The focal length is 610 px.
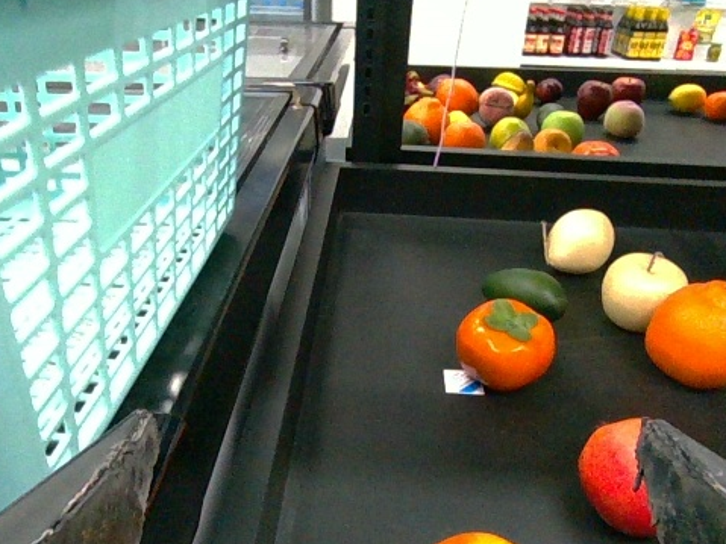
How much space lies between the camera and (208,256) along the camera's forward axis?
41.7 cm

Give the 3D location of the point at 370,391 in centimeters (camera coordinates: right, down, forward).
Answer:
(0.7, 11.7, 58.4)

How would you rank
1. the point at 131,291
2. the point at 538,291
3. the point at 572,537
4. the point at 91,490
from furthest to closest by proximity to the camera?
the point at 538,291
the point at 572,537
the point at 131,291
the point at 91,490

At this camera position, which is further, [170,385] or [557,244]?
[557,244]

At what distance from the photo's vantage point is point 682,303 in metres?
0.590

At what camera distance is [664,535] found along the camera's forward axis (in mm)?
93

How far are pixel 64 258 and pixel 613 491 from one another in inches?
14.86

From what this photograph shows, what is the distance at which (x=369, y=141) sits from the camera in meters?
1.059

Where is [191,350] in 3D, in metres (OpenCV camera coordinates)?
(-0.093, 0.043, 0.322)

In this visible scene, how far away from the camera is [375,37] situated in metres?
0.952

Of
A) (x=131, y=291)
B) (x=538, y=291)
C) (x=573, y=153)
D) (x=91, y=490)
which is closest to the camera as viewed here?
(x=91, y=490)

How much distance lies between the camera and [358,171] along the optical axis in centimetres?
87.5

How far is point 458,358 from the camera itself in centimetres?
59.7

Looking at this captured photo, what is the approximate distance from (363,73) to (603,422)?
2.193 feet

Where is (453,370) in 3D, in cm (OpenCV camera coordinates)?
(9.2, 10.1, 61.7)

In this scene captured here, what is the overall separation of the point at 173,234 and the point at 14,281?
0.143 m

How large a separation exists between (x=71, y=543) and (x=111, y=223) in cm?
19.2

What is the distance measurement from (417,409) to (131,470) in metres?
0.496

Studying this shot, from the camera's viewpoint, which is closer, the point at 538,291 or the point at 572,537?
the point at 572,537

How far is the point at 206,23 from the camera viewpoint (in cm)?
34.8

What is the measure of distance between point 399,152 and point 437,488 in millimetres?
713

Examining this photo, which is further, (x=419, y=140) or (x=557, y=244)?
(x=419, y=140)

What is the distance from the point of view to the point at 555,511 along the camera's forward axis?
458mm
